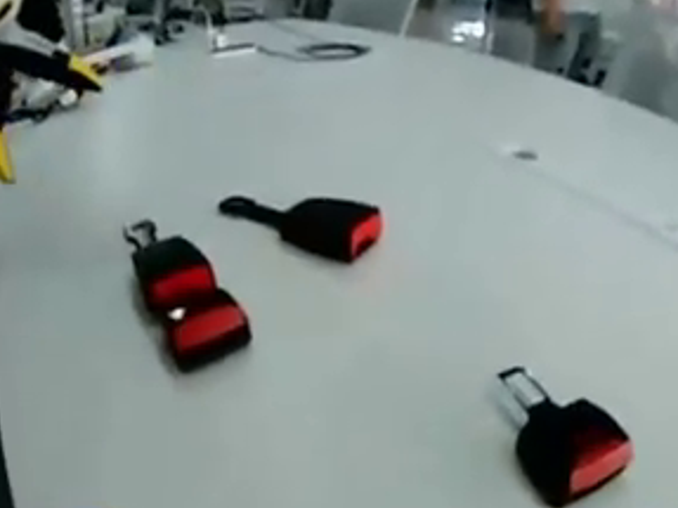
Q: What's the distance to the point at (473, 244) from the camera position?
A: Around 41.6 cm.
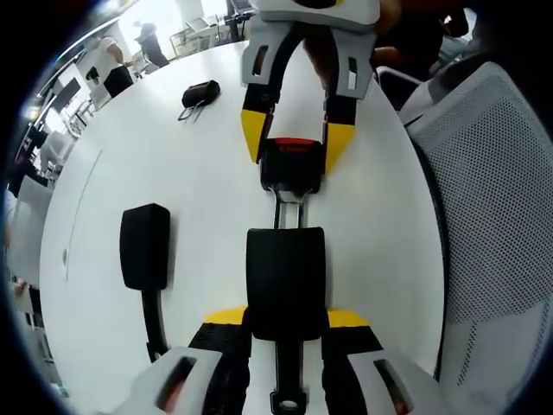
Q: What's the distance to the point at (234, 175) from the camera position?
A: Around 16.4 cm.
